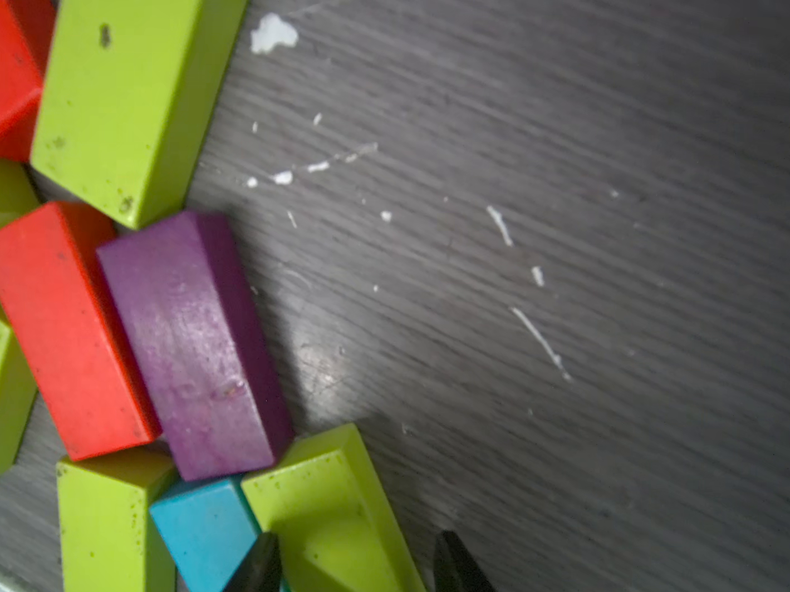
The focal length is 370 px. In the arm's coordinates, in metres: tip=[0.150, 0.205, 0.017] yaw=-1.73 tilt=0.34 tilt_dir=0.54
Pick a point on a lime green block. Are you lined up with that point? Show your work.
Lime green block: at (342, 519)
Going straight down, the gripper lands at: (366, 549)
Offset right in the picture ≈ -0.005 m
Offset up in the picture ≈ 0.009 m
Picture right, in the arm's axes = (cos(yaw), sin(yaw)) = (cos(-1.73), sin(-1.73)) = (-0.159, -0.987)
Picture up, in the arm's axes = (-sin(yaw), cos(yaw)) = (0.987, -0.159)
Move = offset right · picture right + offset up · picture up = -0.005 · (-0.159, -0.987) + 0.009 · (0.987, -0.159) = (0.010, 0.004) m
Goal = tip + move = (0.150, 0.205) + (0.010, 0.004) = (0.160, 0.209) m
Length of the move = √(0.010² + 0.004²) = 0.011 m
Lined up (within 0.02 m)? 0.011 < 0.02, so yes
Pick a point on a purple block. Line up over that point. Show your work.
Purple block: at (197, 345)
Going straight down, the gripper lands at: (366, 549)
Offset right in the picture ≈ -0.040 m
Offset up in the picture ≈ 0.048 m
Picture right, in the arm's axes = (cos(yaw), sin(yaw)) = (cos(-1.73), sin(-1.73)) = (-0.159, -0.987)
Picture up, in the arm's axes = (-sin(yaw), cos(yaw)) = (0.987, -0.159)
Move = offset right · picture right + offset up · picture up = -0.040 · (-0.159, -0.987) + 0.048 · (0.987, -0.159) = (0.054, 0.032) m
Goal = tip + move = (0.150, 0.205) + (0.054, 0.032) = (0.204, 0.237) m
Length of the move = √(0.054² + 0.032²) = 0.063 m
Lined up before moving (within 0.02 m)? 0.063 ≥ 0.02, so no
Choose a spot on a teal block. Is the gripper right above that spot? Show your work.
Teal block: at (201, 519)
Going straight down, the gripper lands at: (366, 549)
Offset right in the picture ≈ -0.044 m
Offset up in the picture ≈ 0.003 m
Picture right, in the arm's axes = (cos(yaw), sin(yaw)) = (cos(-1.73), sin(-1.73)) = (-0.159, -0.987)
Picture up, in the arm's axes = (-sin(yaw), cos(yaw)) = (0.987, -0.159)
Move = offset right · picture right + offset up · picture up = -0.044 · (-0.159, -0.987) + 0.003 · (0.987, -0.159) = (0.010, 0.043) m
Goal = tip + move = (0.150, 0.205) + (0.010, 0.043) = (0.160, 0.248) m
Length of the move = √(0.010² + 0.043²) = 0.044 m
Lined up (within 0.02 m)? 0.044 ≥ 0.02, so no
